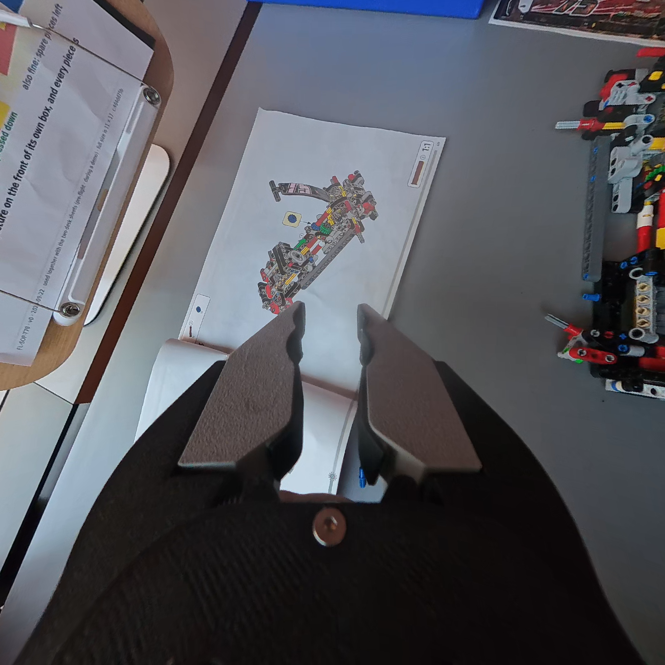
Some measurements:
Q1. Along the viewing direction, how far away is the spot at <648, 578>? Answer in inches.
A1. Maybe 7.4 inches.

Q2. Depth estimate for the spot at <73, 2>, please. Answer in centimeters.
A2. The depth is 20.6 centimeters.

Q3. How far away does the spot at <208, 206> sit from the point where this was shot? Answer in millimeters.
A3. Close to 299 millimeters.

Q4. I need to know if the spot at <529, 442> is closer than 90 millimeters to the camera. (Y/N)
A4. N

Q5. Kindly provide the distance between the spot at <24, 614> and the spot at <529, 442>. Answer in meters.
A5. Just about 0.497 meters.

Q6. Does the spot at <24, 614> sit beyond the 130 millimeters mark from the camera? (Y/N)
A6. Y

